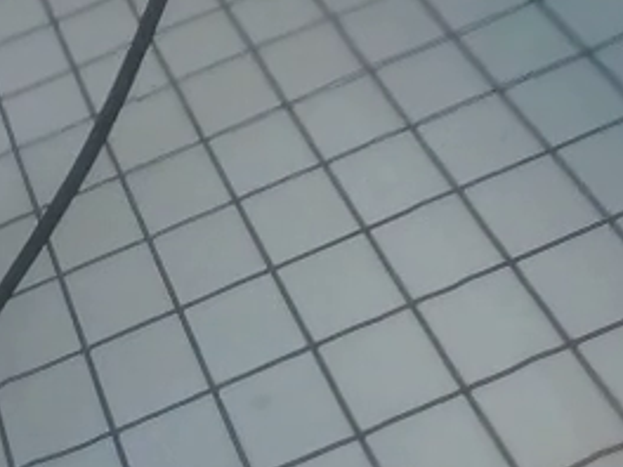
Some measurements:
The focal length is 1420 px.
Point (x=433, y=274) lies at roughly 54 cm from the camera.
Depth comparison of point (x=230, y=423) and point (x=149, y=234): the farther is point (x=149, y=234).
In the comparison between point (x=418, y=206) and point (x=513, y=442), the closer to the camera is point (x=513, y=442).
From where the picture was taken, point (x=253, y=343) is about 53 cm away.
Point (x=338, y=310) has a depth from the camera of 53 cm.
